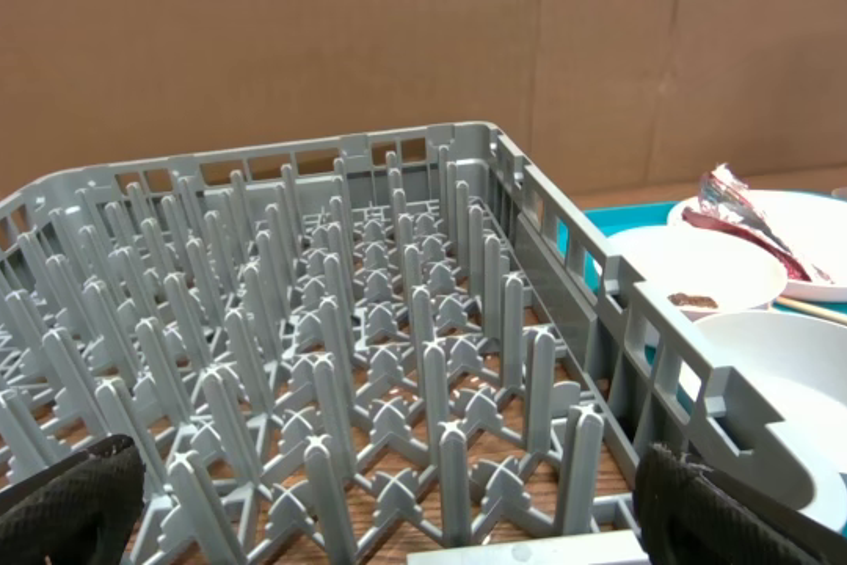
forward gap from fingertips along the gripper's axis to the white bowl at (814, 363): 17.5 centimeters.
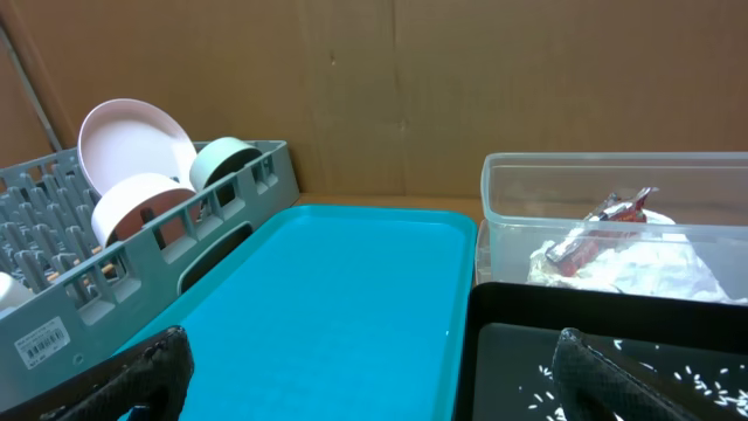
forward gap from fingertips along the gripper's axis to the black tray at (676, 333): 16.8 centimeters.
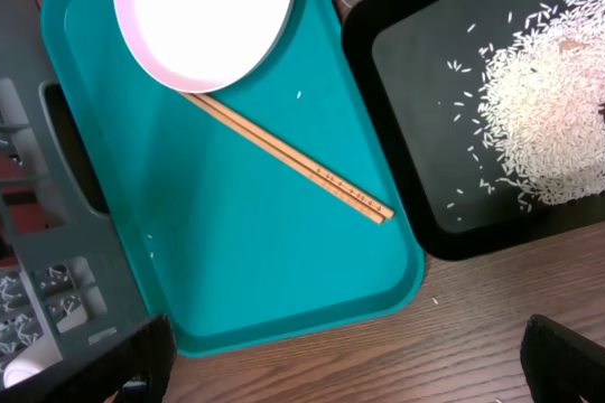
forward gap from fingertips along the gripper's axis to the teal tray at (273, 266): 21.2 centimeters.
